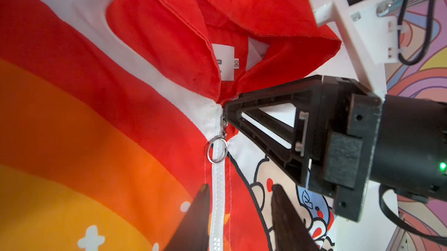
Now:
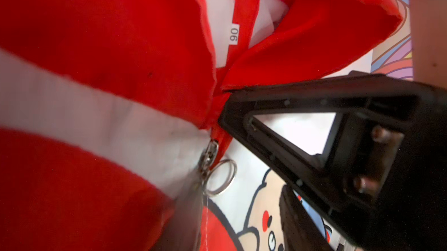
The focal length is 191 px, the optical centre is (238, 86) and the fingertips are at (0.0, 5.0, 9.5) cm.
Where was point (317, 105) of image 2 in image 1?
[270, 102]
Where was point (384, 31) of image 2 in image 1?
[331, 50]
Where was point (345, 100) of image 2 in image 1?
[282, 97]
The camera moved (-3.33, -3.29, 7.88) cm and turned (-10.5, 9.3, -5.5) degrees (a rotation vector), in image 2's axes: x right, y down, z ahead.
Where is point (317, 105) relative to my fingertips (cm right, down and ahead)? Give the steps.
Match in image 1: (270, 102)
Lens distortion: small
With the camera's turn undone = (270, 102) rotated by (10.5, -9.3, 5.5) degrees = (239, 68)
Shift in x = 239 - 317 = -78 px
Pixels from centre = 239 - 238 = 1 px
Depth = (focal length × move right - pixels from centre × move ahead) / shift = (191 × (-3.33) - 1 × 7.88) / (-78) = (-636.03 - 7.88) / (-78) = -643.91 / (-78) = 8.3 cm
Right of the camera = (x - centre x) × depth / focal length = (317 - 238) × 8.3 / 191 = 3.4 cm
Down from the camera = (y - centre y) × depth / focal length = (105 - 86) × 8.3 / 191 = 0.8 cm
From the fingertips = (right, down, depth) - fingertips = (3.4, 0.8, 8.3) - (0.0, 5.0, 9.5) = (3.4, -4.2, -1.2) cm
Between the fingers? no
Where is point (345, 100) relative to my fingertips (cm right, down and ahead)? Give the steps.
Match in image 1: (282, 97)
Lens distortion: small
With the camera's turn undone = (282, 97) rotated by (10.5, -9.3, 5.5) degrees = (251, 65)
Shift in x = 251 - 345 = -94 px
Pixels from centre = 251 - 238 = 13 px
Depth = (focal length × move right - pixels from centre × move ahead) / shift = (191 × (-3.33) - 13 × 7.88) / (-94) = (-636.03 - 102.44) / (-94) = -738.47 / (-94) = 7.9 cm
Right of the camera = (x - centre x) × depth / focal length = (345 - 238) × 7.9 / 191 = 4.4 cm
Down from the camera = (y - centre y) × depth / focal length = (100 - 86) × 7.9 / 191 = 0.6 cm
From the fingertips = (right, down, depth) - fingertips = (4.4, 0.6, 7.9) - (0.0, 5.0, 9.5) = (4.4, -4.4, -1.6) cm
Between the fingers? no
